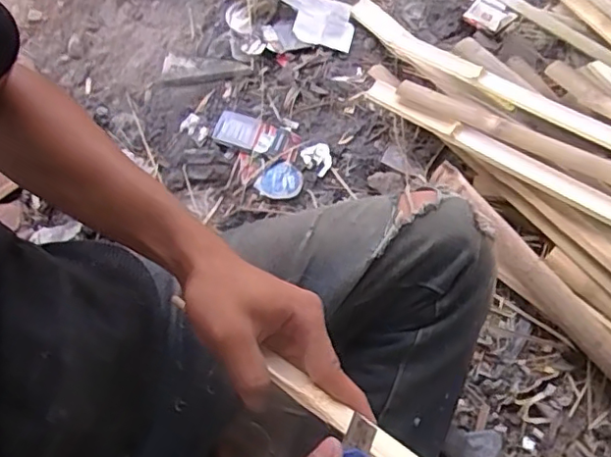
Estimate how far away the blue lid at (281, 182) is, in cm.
91.3
